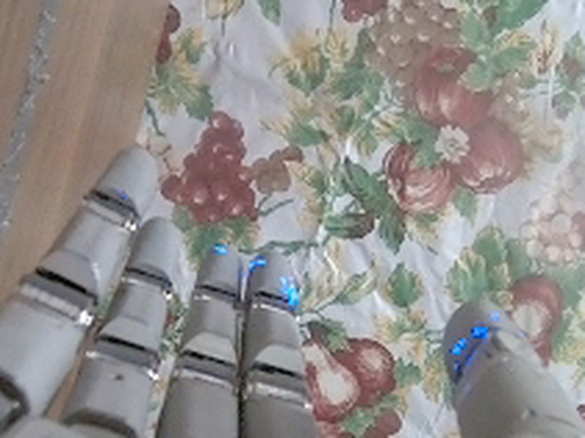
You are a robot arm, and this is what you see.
Input: Need the farther of point x=370, y=367 and point x=65, y=192 from the camera.
Output: Point x=370, y=367
Input: For this image, determine the depth of point x=447, y=256.
Output: 565 mm
Input: Where along the depth axis is point x=383, y=250, counting from the camera?
Output: 560 mm
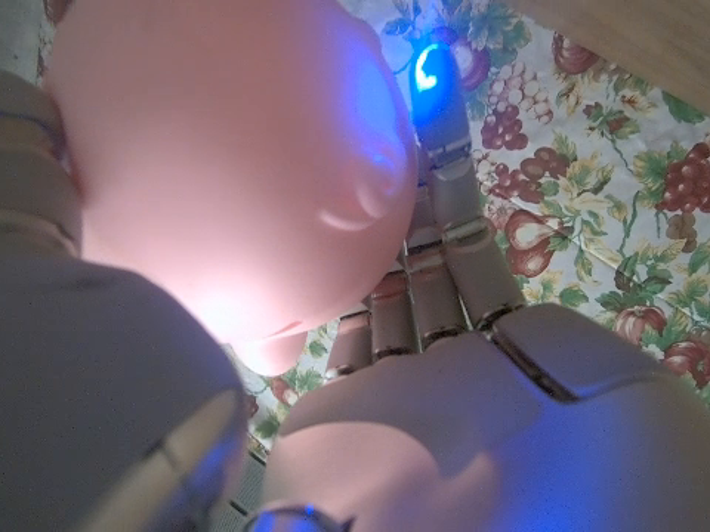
Input: Need the farther of point x=676, y=33 and point x=607, y=183 from the camera.
Output: Point x=607, y=183
Input: For this image, determine the depth of point x=570, y=275.
Output: 444 mm
Input: Where along the depth axis is point x=528, y=254, counting from the camera?
Output: 458 mm
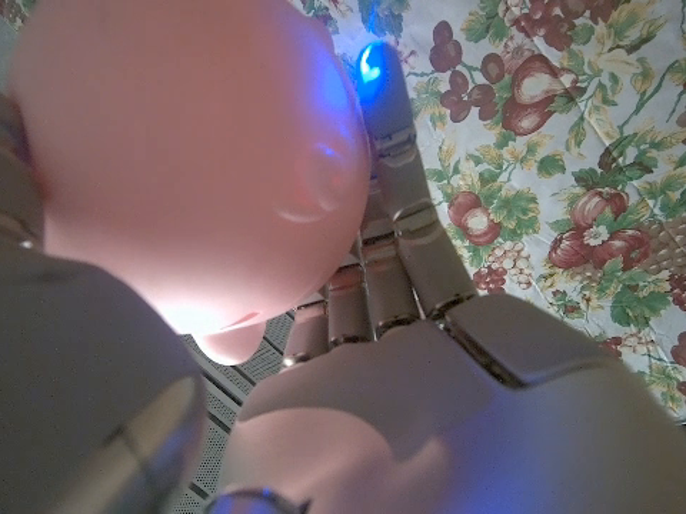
Input: For this image, determine the depth of point x=669, y=387.
Output: 568 mm
Input: Where along the depth axis is point x=490, y=130, counting from the camera?
Output: 472 mm
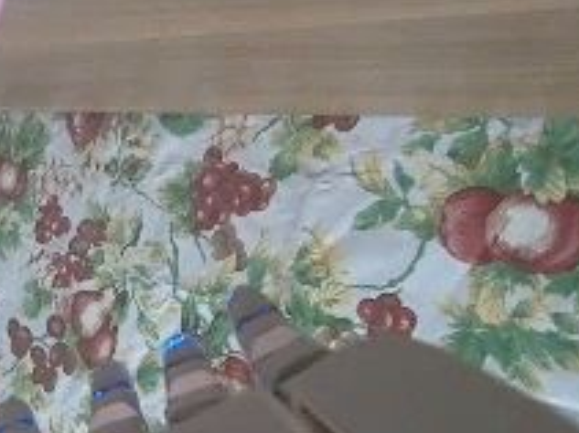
Input: For this image, determine the depth of point x=530, y=352.
Output: 509 mm
Input: Where along the depth axis is point x=437, y=176, counting from the camera?
Output: 563 mm
